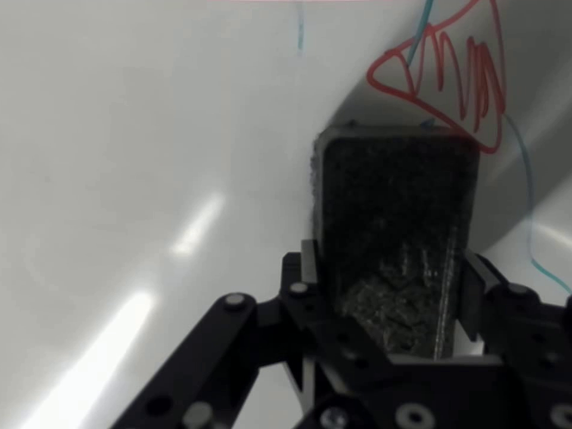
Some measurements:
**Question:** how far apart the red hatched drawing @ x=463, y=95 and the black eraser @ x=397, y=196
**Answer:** Best guess: 2.2in.

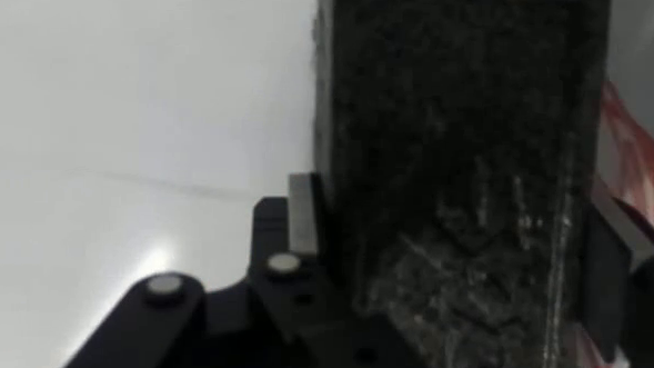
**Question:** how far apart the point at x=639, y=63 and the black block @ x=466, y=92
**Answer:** Best guess: 2.3in.

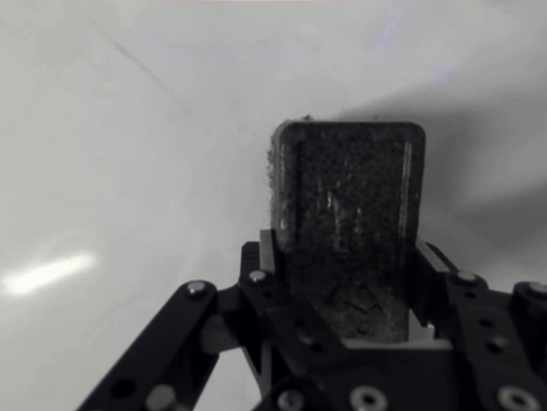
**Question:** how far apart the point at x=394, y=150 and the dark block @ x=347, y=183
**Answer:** Best guess: 0.8in.

